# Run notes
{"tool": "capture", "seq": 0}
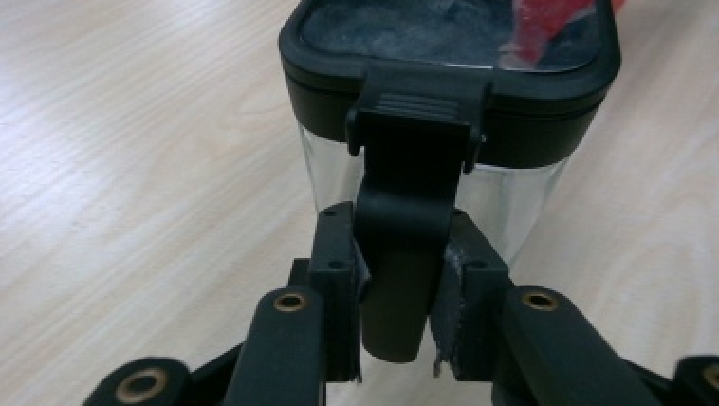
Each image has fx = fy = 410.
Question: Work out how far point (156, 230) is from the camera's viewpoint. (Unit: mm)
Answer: Looks like 172 mm.

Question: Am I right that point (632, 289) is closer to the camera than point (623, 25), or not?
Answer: Yes

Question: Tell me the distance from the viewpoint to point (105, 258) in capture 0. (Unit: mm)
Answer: About 164 mm.

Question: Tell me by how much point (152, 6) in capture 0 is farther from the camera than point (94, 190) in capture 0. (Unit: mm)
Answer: My estimate is 108 mm.

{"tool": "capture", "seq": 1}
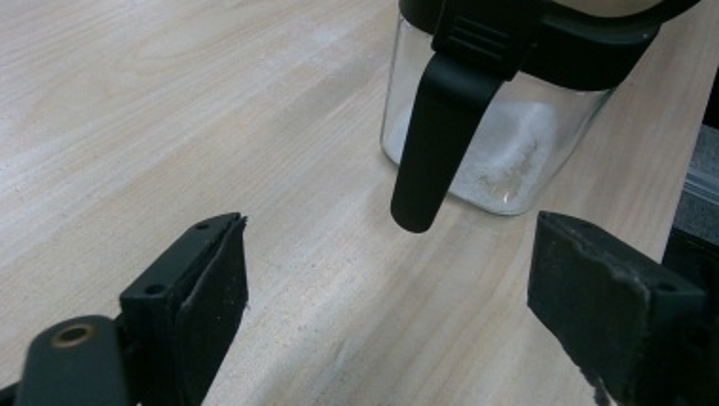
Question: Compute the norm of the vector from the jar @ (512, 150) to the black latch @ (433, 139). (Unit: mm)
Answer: That's roughly 43 mm.

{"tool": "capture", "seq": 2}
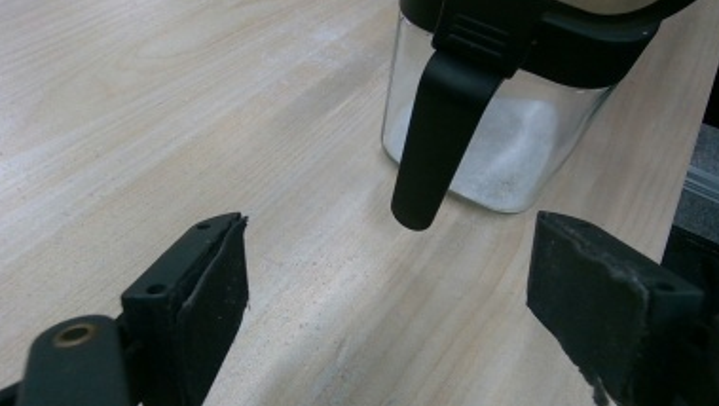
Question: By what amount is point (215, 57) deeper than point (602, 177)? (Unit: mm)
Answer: I'd say 30 mm.

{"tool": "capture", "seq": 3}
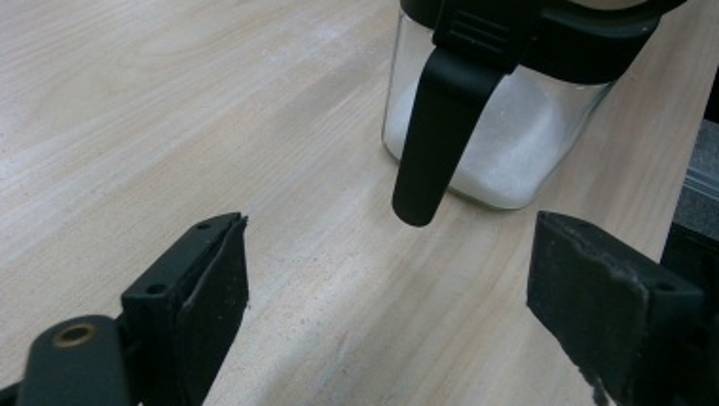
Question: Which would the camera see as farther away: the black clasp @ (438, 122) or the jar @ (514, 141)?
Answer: The jar is the farther one.

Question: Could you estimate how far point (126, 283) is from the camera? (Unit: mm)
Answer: Approximately 143 mm.

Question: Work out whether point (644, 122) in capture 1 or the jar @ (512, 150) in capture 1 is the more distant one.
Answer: point (644, 122) in capture 1

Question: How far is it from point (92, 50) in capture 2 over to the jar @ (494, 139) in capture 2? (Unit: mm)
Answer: Roughly 212 mm in a straight line.

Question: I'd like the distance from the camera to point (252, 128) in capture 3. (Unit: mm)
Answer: The camera is 192 mm from point (252, 128) in capture 3.

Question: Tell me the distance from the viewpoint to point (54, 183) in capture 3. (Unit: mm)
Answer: That's 165 mm.

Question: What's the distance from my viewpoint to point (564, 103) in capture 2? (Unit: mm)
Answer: Looks like 125 mm.

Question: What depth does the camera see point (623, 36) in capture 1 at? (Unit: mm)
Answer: Estimated at 102 mm.

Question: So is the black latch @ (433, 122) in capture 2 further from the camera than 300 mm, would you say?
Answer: No

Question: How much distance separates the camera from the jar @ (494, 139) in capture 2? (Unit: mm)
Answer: The jar @ (494, 139) in capture 2 sits about 142 mm away.

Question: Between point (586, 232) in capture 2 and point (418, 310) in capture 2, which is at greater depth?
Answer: It's point (418, 310) in capture 2.

